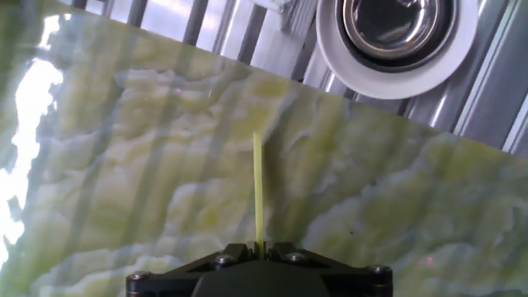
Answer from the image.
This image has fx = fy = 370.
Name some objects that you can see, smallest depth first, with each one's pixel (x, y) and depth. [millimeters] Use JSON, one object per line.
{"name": "white plastic object", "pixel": [362, 79], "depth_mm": 243}
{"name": "metal bowl", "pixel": [384, 35], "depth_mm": 249}

